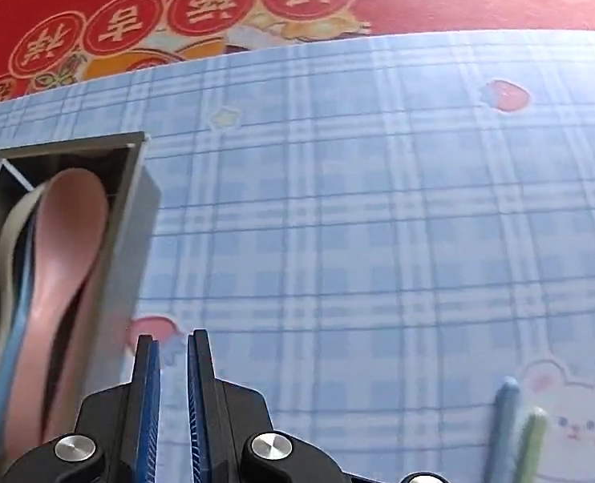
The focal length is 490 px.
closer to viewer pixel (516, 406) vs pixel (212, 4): pixel (516, 406)
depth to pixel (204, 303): 22 cm
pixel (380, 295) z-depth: 21 cm
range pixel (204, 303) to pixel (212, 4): 23 cm
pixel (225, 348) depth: 21 cm
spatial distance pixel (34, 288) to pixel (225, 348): 10 cm
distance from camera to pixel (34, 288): 21 cm
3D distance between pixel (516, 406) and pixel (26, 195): 25 cm
